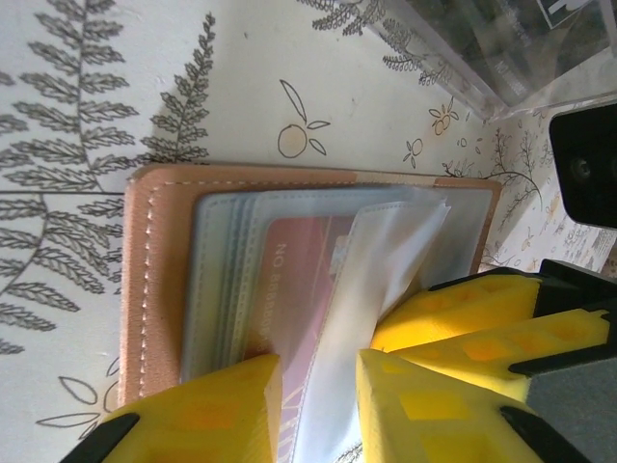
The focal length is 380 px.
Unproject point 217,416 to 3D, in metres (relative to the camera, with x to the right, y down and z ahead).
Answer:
(-0.016, 0.031, 0.063)

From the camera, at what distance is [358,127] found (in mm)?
101

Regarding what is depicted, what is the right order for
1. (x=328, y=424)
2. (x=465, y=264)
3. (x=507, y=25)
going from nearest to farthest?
(x=507, y=25), (x=328, y=424), (x=465, y=264)

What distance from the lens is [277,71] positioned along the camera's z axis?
79mm

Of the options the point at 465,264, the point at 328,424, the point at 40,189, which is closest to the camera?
the point at 40,189

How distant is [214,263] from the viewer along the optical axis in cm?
7.5

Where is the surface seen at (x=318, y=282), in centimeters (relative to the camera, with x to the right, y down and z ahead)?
(0.2, 1.3, 9.6)

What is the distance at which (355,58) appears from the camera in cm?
9.2

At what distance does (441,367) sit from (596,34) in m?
0.11

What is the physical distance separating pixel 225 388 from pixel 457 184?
11.3cm

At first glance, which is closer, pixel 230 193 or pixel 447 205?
pixel 230 193

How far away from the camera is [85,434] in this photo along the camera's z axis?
0.255ft

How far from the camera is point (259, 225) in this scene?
0.08 metres

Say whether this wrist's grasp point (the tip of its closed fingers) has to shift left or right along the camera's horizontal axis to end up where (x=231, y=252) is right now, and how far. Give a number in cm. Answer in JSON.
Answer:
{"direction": "left", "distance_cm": 1.8}

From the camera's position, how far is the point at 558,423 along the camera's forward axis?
8.9 centimetres

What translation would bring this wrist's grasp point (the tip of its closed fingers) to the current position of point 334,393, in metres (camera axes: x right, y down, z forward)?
(0.005, 0.018, 0.028)

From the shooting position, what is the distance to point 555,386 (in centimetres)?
8.8

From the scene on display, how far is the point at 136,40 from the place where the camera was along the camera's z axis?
0.197 feet

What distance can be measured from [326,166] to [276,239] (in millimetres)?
28

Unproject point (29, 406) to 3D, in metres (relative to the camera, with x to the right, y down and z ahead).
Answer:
(-0.052, 0.032, 0.068)

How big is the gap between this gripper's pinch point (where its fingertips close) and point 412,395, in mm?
30

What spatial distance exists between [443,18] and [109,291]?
9.8 centimetres

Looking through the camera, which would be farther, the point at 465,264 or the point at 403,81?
the point at 465,264

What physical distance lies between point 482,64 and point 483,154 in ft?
0.17

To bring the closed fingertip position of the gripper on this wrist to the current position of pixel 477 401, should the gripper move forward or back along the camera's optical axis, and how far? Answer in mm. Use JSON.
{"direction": "back", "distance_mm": 29}

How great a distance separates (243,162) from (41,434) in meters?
0.07

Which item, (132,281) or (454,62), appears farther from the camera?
(454,62)
